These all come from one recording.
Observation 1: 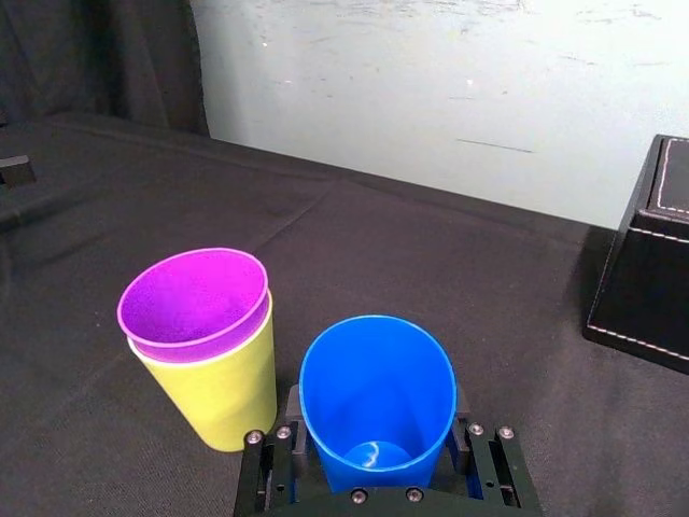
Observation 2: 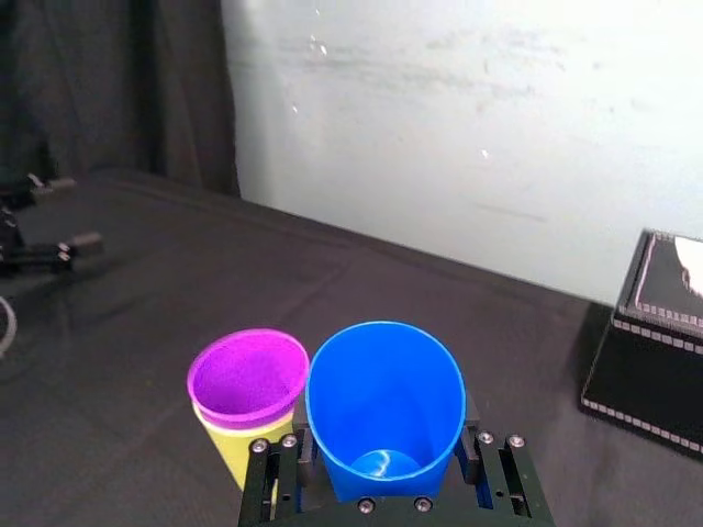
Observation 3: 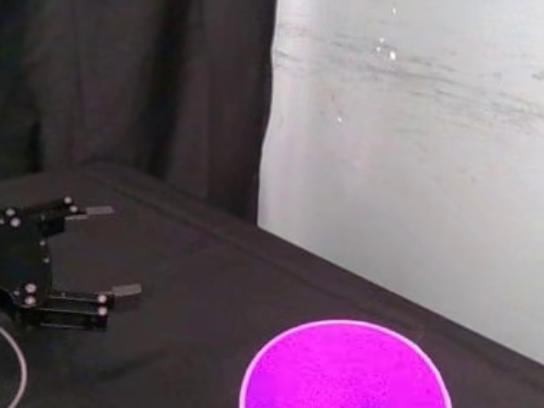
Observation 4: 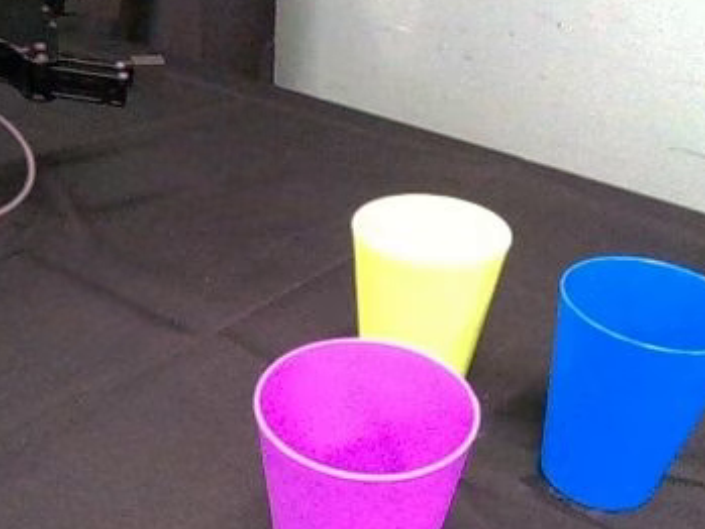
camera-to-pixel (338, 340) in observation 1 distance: 18 cm.
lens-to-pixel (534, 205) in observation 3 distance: 71 cm.
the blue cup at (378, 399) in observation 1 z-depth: 19 cm.
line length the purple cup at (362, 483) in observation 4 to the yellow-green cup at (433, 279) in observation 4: 12 cm.
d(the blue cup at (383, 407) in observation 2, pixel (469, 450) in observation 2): 5 cm.
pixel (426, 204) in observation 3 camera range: 83 cm.
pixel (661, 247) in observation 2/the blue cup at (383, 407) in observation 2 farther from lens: Pixel (661, 247) in observation 2.
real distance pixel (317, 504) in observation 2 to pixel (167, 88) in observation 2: 81 cm.
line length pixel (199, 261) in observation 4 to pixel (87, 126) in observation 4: 26 cm.
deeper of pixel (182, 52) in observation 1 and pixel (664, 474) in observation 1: Pixel (182, 52) in observation 1.
